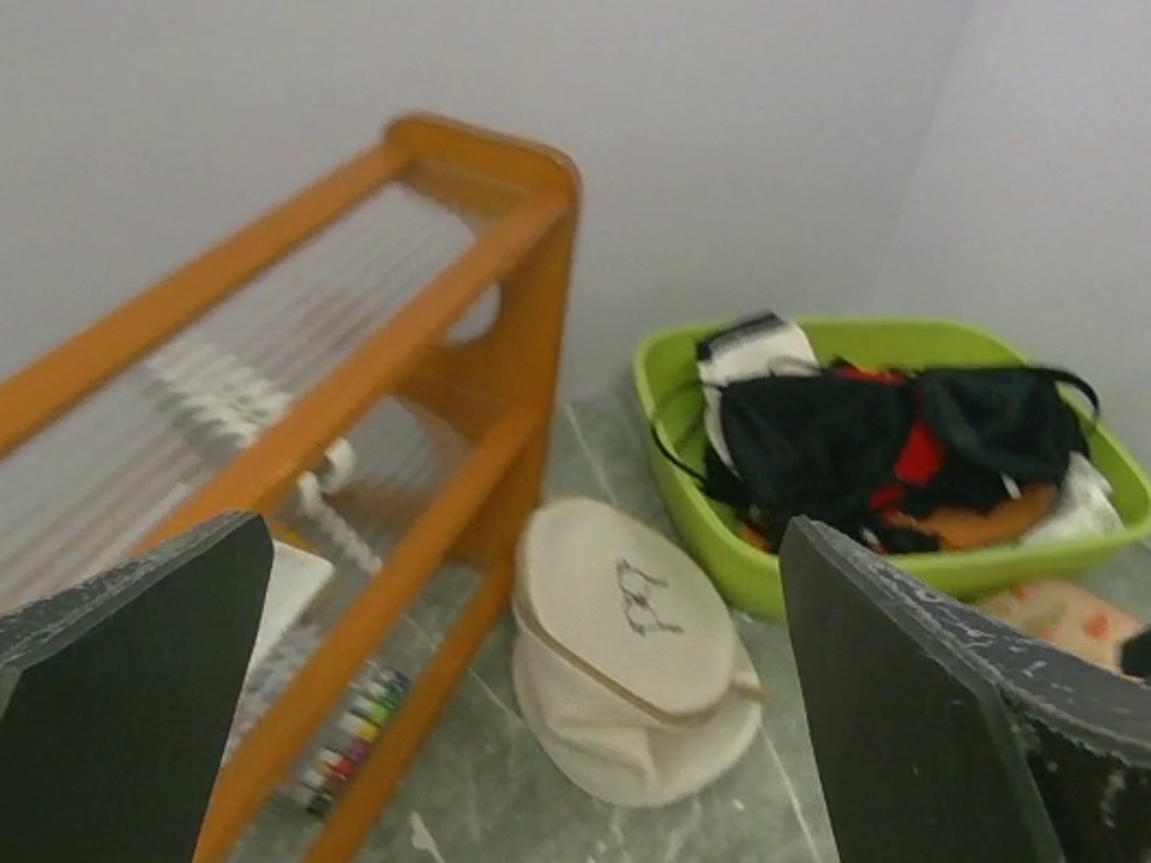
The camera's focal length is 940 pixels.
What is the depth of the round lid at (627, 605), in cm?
57.9
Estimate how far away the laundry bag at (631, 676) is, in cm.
55.3
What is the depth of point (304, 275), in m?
0.461
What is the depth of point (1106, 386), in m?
0.793
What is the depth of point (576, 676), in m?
0.509
